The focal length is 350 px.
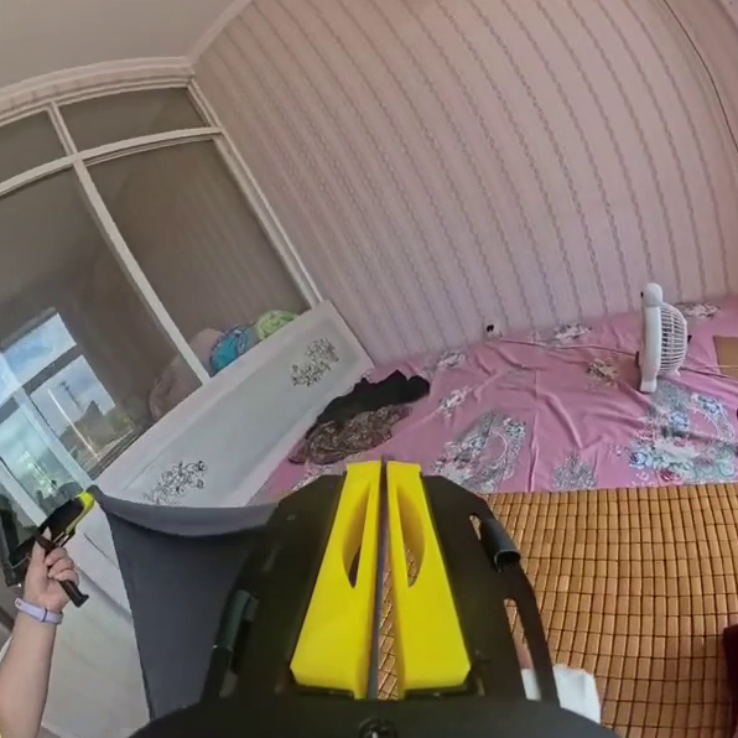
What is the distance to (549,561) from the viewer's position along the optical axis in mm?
626

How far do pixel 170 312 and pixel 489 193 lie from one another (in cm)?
164.9

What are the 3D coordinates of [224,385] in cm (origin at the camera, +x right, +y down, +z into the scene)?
(-68.8, 5.7, 158.8)

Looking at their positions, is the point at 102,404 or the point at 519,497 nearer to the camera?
the point at 519,497

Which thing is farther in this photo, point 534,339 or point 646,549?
point 534,339

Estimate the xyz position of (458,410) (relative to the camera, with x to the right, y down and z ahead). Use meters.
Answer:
(0.371, 0.162, 1.401)

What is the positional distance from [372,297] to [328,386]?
0.608m

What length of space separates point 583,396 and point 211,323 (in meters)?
1.762

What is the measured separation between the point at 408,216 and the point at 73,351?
171.8 cm

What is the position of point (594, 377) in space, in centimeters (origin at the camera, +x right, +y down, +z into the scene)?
(84.7, -1.2, 115.9)

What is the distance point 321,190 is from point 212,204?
0.631 meters

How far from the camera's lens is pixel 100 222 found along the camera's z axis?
4.226ft

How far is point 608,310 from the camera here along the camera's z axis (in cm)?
155.1

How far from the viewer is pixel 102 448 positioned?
3.910 feet

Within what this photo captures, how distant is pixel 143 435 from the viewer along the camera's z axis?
1.247 m

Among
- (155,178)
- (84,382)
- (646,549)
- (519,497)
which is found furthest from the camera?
(155,178)

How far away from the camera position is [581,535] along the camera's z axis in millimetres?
644

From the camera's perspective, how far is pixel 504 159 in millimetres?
1462

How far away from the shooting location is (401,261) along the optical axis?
6.420 ft

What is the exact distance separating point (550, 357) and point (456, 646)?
63.20 inches

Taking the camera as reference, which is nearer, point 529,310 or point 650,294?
point 650,294

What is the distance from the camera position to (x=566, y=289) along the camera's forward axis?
5.307ft

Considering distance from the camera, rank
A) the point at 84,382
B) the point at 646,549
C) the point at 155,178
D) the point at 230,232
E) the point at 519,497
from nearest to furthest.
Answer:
1. the point at 646,549
2. the point at 519,497
3. the point at 84,382
4. the point at 155,178
5. the point at 230,232
